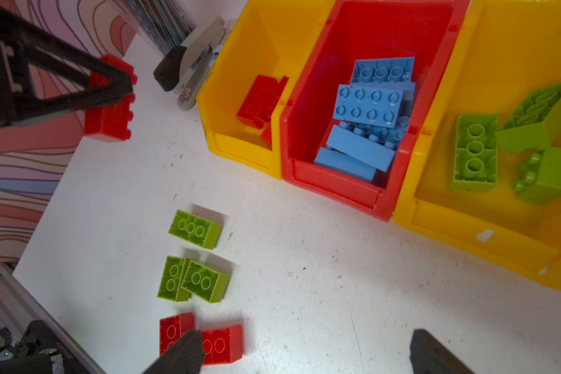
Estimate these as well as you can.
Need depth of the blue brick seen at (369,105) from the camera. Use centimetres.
Estimated at 23 cm.

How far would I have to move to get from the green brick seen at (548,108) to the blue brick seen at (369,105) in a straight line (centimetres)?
Straight line: 14 cm.

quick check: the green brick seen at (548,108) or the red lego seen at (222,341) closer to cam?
Should be the green brick.

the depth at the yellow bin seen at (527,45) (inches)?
The camera is 8 in from the yellow bin seen at (527,45).

